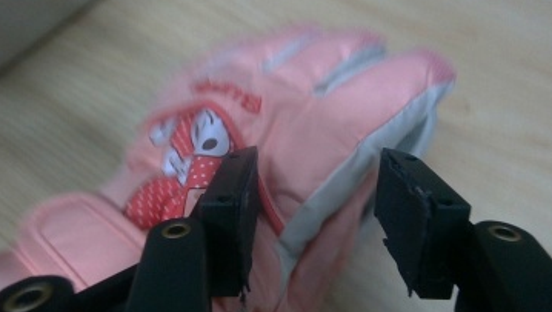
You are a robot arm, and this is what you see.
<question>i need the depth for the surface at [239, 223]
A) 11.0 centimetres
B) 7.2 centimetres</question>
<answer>B)</answer>
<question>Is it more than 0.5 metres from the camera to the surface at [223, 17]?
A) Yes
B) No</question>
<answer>B)</answer>
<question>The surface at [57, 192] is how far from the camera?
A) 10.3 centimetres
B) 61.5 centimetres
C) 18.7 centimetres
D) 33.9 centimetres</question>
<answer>C)</answer>
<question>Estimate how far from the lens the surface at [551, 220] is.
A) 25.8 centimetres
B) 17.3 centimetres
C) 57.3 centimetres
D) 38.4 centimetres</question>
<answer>B)</answer>
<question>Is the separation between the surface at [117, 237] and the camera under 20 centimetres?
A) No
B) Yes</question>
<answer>B)</answer>
